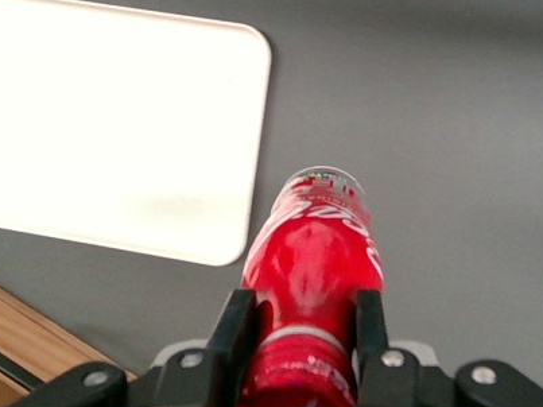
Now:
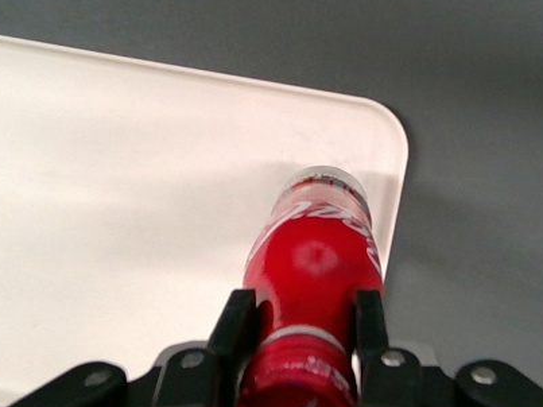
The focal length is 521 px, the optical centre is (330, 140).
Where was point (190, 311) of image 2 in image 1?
[136, 165]
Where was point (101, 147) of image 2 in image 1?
[80, 63]
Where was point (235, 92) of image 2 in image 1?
[160, 27]
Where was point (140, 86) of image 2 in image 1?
[103, 25]
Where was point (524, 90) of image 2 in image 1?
[331, 22]
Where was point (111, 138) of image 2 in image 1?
[86, 57]
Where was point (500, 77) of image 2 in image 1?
[317, 14]
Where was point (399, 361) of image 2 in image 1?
on the gripper
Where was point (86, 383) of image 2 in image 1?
on the gripper
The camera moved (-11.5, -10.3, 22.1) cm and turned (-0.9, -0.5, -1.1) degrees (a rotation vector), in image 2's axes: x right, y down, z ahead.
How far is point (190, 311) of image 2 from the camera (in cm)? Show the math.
Same point in image 1: (136, 165)
Lens distortion: small
Without the rotation = (136, 165) rotated by (0.9, 0.5, 1.1) degrees = (141, 153)
Disparity in y = 153 - 311 = -158 px
Pixels from centre = 153 - 140 = 13 px
Depth = (focal length * move down - pixels from centre * move ahead) / disparity = (521 * (-10.3) - 13 * 22.1) / (-158) = (-5366.3 - 287.3) / (-158) = -5653.6 / (-158) = 35.8 cm
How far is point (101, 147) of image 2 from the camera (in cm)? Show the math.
Same point in image 1: (80, 63)
Lens distortion: small
Without the rotation = (80, 63) rotated by (0.9, 0.5, 1.1) degrees = (87, 50)
Disparity in y = 50 - 147 = -97 px
Pixels from centre = 50 - 140 = -90 px
Depth = (focal length * move down - pixels from centre * move ahead) / disparity = (521 * (-10.3) - (-90) * 22.1) / (-97) = (-5366.3 - (-1989)) / (-97) = -3377.3 / (-97) = 34.8 cm
